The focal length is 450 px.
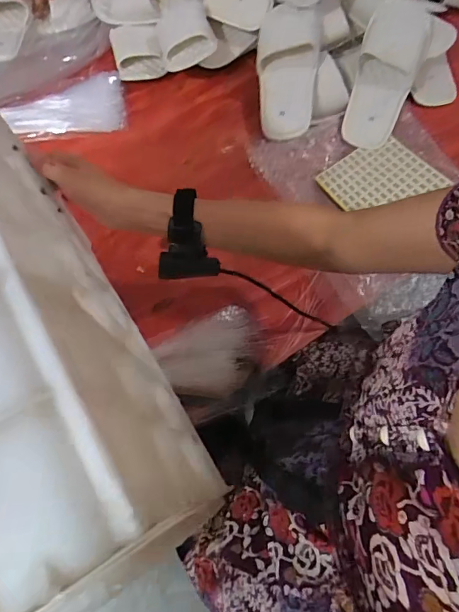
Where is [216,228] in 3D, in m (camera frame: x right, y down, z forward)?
(-0.013, -0.080, 0.466)

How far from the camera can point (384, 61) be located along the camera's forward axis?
2.371 feet

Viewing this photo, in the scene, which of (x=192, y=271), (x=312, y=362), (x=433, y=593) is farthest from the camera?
(x=312, y=362)

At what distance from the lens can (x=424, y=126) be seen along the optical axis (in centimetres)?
74.4

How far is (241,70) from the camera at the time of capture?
81.0 cm

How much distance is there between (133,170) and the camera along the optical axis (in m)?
0.76

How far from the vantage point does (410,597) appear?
23.7 centimetres

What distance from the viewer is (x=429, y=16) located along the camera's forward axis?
762 millimetres

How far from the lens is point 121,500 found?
0.16 m

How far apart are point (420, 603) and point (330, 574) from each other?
0.745 feet

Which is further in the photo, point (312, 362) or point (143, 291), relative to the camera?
point (143, 291)

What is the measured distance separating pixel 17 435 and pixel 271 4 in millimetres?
818

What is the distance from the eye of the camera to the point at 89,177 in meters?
0.45

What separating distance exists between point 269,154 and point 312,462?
45.6 centimetres

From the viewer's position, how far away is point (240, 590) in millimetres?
505

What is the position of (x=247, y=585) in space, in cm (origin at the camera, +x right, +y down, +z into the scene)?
(1.8, 29.7, 50.5)

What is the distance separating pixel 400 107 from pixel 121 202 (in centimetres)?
52.8

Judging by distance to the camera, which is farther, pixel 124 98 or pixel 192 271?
pixel 124 98

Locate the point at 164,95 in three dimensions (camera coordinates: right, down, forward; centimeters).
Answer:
(-12.0, -38.7, 80.8)

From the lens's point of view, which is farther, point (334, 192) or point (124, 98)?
point (124, 98)

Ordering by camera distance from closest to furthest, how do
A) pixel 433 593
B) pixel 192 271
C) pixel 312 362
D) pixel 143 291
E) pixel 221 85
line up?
pixel 433 593 < pixel 192 271 < pixel 312 362 < pixel 143 291 < pixel 221 85

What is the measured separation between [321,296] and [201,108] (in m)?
0.41

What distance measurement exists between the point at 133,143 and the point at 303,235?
46.0 cm
